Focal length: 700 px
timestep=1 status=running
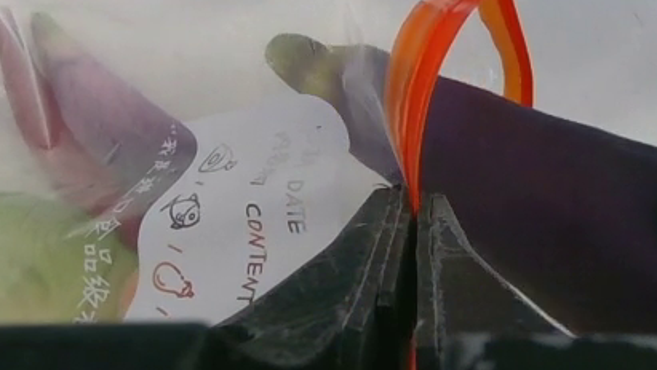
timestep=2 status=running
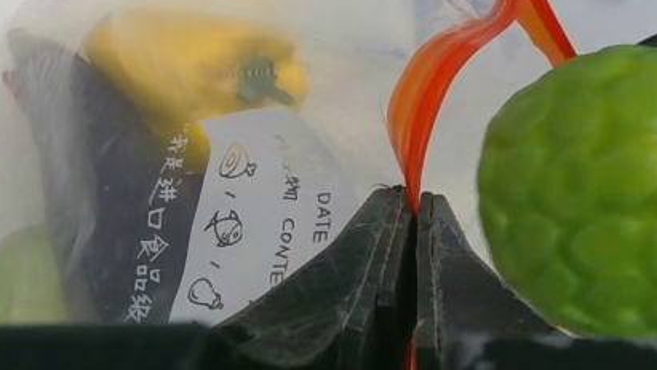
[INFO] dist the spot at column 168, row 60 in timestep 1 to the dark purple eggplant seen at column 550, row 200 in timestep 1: 26.7 centimetres
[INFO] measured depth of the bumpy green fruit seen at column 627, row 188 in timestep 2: 13.6 centimetres
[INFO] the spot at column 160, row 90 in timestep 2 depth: 32.2 centimetres
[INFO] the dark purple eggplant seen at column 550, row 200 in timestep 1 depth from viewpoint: 15.1 centimetres
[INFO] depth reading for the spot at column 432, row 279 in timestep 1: 9.6 centimetres
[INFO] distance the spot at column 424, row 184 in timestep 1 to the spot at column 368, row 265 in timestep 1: 7.2 centimetres
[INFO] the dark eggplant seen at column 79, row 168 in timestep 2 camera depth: 31.8 centimetres
